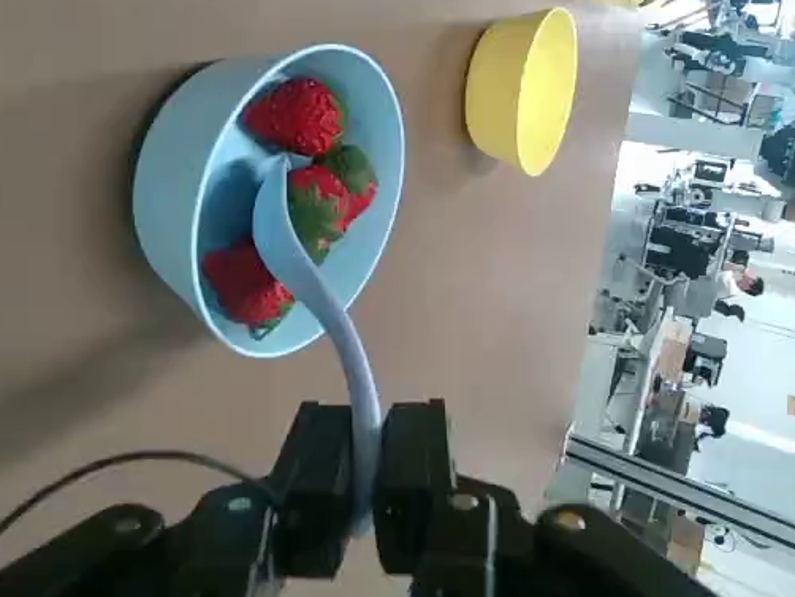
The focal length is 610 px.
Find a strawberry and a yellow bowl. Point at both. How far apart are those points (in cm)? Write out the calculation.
Strawberry: pixel (300, 119), depth ≈ 23.6 cm
Yellow bowl: pixel (521, 76), depth ≈ 39.1 cm
Gap in the image plane ≈ 12.7 cm
Depth gap = 39.1 - 23.6 = 15.5 cm
Total distance = √(gap in the image plane² + depth gap²) = √(12.7² + 15.5²) = 20.0 cm
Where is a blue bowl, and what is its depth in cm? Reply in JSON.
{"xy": [201, 168], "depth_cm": 17.8}
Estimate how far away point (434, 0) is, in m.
0.36
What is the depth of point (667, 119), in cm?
233.6
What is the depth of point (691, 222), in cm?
564.6
